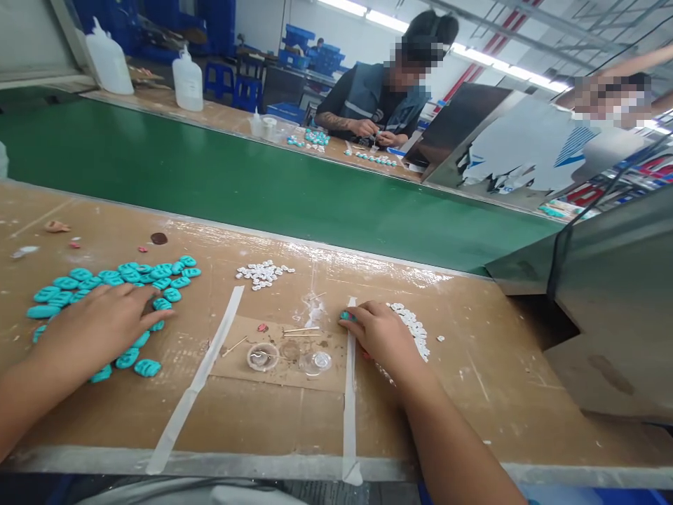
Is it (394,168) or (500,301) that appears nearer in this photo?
(500,301)

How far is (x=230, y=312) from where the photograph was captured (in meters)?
0.297

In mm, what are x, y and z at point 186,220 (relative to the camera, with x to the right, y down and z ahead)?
(-284, -82, 380)

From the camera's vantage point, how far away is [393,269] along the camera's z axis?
50.6 centimetres

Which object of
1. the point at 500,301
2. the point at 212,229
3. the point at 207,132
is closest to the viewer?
the point at 212,229

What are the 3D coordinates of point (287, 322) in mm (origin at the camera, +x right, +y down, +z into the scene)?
(-75, 140, 323)

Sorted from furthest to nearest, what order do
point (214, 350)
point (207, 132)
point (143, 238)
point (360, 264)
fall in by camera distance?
point (207, 132) > point (360, 264) > point (143, 238) > point (214, 350)

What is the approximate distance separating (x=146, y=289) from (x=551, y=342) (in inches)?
29.56

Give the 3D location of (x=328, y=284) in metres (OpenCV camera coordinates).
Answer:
(-0.017, 0.079, 0.406)

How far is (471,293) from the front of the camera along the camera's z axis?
0.555m

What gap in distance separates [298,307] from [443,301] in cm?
31.2

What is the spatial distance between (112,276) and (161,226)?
14.3 cm

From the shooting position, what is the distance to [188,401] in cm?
21.3

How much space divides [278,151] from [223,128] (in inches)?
8.06

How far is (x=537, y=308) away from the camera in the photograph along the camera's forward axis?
0.613 meters

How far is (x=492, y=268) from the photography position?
0.652 meters

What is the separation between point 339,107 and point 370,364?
1292mm

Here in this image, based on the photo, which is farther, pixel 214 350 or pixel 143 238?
pixel 143 238

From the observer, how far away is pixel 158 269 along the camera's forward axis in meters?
0.277

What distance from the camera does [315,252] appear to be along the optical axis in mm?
454

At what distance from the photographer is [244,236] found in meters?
0.411

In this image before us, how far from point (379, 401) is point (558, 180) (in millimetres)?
1302

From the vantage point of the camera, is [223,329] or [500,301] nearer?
[223,329]
